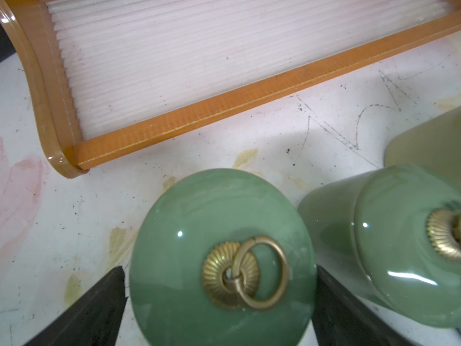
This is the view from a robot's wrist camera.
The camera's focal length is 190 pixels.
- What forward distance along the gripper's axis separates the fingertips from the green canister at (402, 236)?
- 0.5 cm
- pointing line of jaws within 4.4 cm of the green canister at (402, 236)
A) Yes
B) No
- B) No
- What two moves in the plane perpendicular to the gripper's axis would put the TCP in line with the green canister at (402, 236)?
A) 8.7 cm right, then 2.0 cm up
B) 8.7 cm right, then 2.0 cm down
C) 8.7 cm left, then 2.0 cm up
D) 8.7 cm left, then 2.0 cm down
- A) 8.7 cm right, then 2.0 cm up
